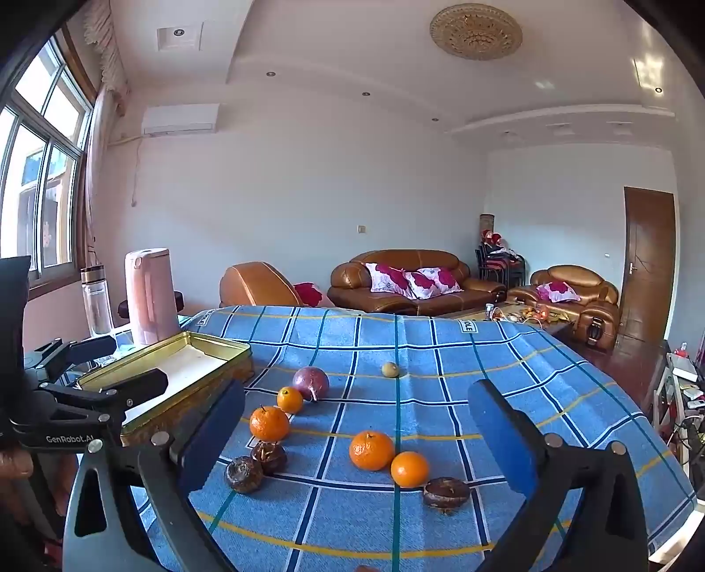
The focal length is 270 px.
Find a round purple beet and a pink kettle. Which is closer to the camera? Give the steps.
Round purple beet: pixel (312, 382), depth ~ 36.0 cm
Pink kettle: pixel (148, 269), depth ~ 45.3 cm
Compare the depths: 36.0 < 45.3
Closer to the camera: round purple beet
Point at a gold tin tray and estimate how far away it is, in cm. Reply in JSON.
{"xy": [197, 362], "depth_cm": 45.9}
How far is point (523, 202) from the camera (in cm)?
356.8
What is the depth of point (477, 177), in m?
4.070
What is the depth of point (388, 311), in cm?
230.9
